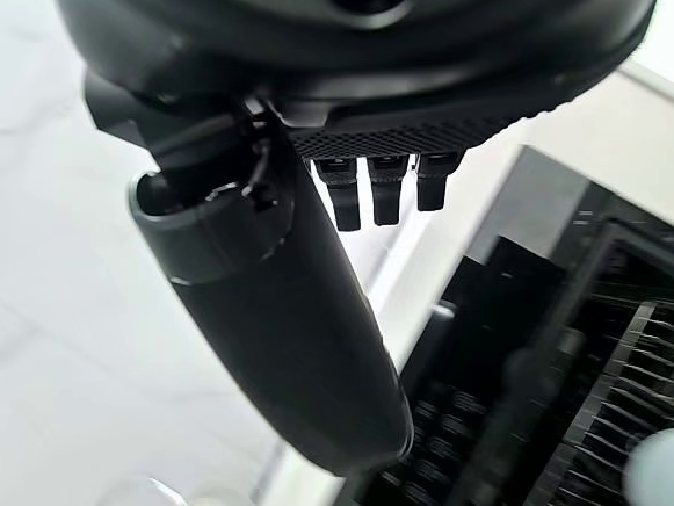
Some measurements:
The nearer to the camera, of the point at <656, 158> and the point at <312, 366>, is the point at <312, 366>.
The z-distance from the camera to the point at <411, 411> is 33 cm.
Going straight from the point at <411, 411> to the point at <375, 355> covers 28 cm.
